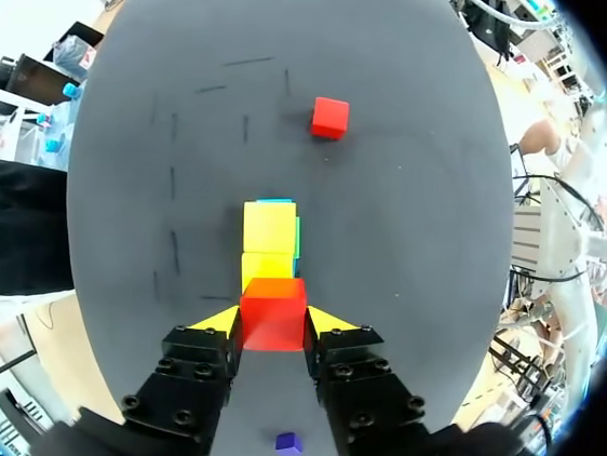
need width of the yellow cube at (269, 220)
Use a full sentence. The yellow cube at (269, 220) measures 3.0 cm across.
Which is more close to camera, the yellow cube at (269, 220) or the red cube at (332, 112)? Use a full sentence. Of the yellow cube at (269, 220) and the red cube at (332, 112), the camera is closer to the yellow cube.
